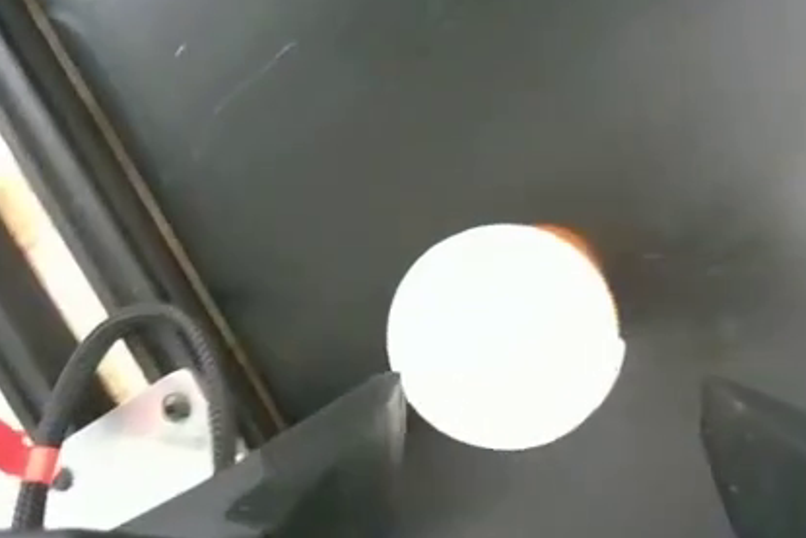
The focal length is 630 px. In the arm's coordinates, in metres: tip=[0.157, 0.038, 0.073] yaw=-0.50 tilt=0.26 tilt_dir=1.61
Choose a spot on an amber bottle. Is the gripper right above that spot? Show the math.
Amber bottle: at (507, 336)
Spot straight below the gripper: (559, 386)
Gap right in the image ≈ -0.010 m
Gap up in the image ≈ 0.009 m
Image right, in the arm's axes = (cos(yaw), sin(yaw)) = (cos(-0.50), sin(-0.50)) = (0.878, -0.479)
Image up, in the arm's axes = (-sin(yaw), cos(yaw)) = (0.479, 0.878)
Move = gap right * image right + gap up * image up = -0.010 * (0.878, -0.479) + 0.009 * (0.479, 0.878) = (-0.004, 0.013) m
Goal = tip + move = (0.157, 0.038) + (-0.004, 0.013) = (0.153, 0.051) m
Distance to move = sqrt((-0.004)^2 + 0.013^2) = 0.014 m
Lined up (within 0.02 m)? 0.014 < 0.02, so yes
